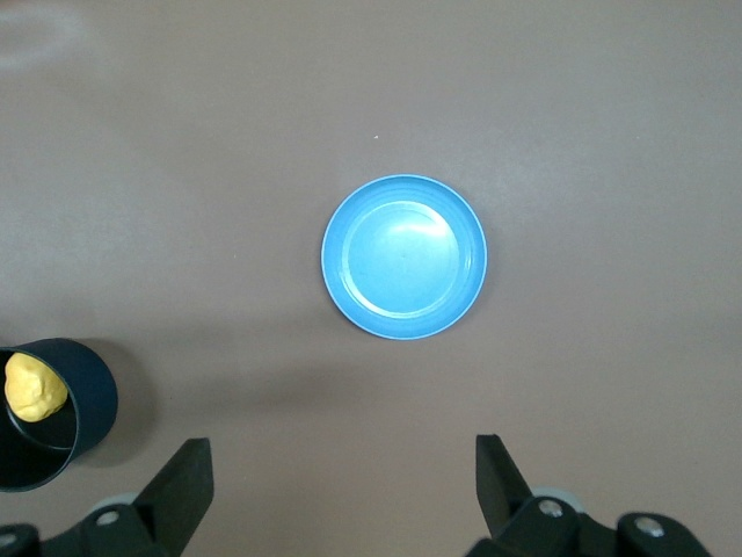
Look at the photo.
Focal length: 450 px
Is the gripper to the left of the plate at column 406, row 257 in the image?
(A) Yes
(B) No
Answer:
A
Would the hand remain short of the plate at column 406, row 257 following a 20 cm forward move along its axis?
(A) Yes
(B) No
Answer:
A
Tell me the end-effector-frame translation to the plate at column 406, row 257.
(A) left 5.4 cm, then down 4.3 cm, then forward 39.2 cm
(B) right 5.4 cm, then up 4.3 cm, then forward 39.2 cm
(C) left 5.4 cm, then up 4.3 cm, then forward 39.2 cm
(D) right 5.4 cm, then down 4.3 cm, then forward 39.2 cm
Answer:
B
